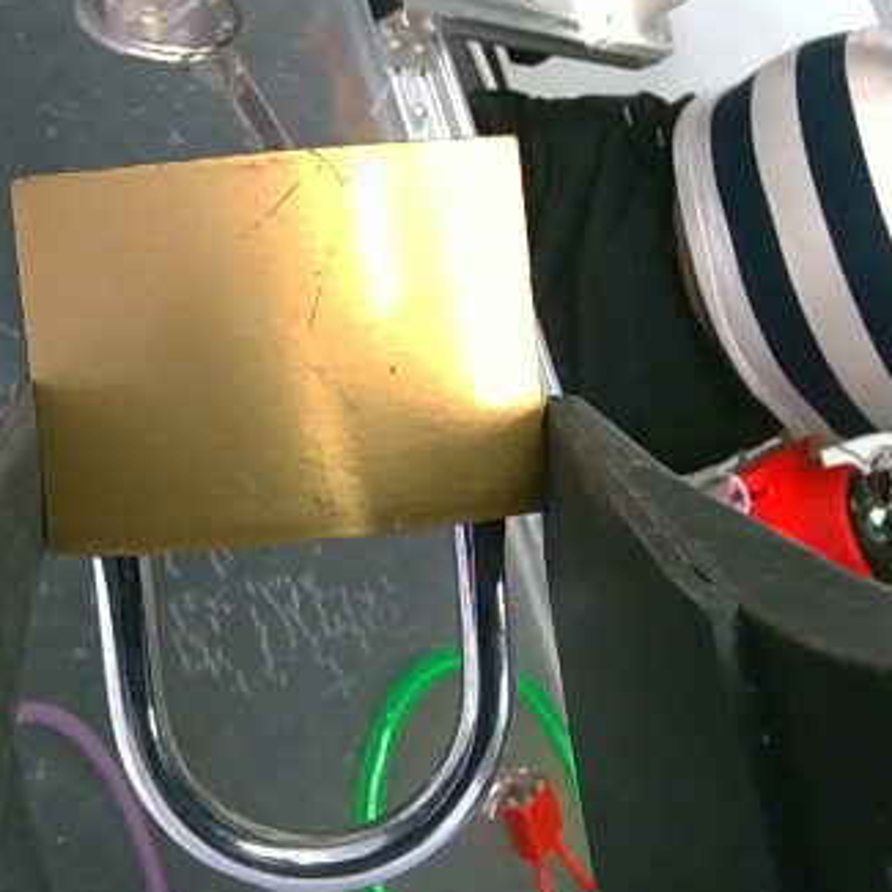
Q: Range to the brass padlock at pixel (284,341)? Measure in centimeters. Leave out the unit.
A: 13.4
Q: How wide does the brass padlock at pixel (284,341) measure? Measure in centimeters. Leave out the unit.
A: 6.4
